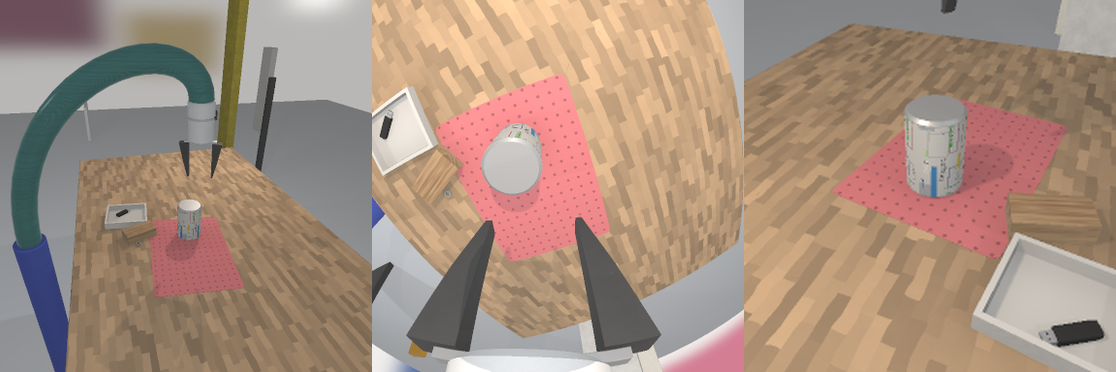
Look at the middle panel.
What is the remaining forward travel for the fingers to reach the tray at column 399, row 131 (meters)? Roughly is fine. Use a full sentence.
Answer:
Measured along the approach axis, the fingertips are short of the tray at column 399, row 131 by 0.21 meters.
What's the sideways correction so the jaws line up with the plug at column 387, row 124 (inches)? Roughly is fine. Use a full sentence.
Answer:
The left-right offset of the plug at column 387, row 124 with respect to the end effector is 11 inches left.
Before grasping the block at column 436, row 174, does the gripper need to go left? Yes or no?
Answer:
yes
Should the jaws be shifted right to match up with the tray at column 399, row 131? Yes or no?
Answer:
no
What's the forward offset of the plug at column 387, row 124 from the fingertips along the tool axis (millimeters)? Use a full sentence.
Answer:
Ignoring sideways offset, the plug at column 387, row 124 is ahead of the fingertips along the tool axis by 197 millimeters.
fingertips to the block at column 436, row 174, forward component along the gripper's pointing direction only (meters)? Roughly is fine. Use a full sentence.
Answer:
The approach depth from the fingertips to the block at column 436, row 174 is about 0.18 meters.
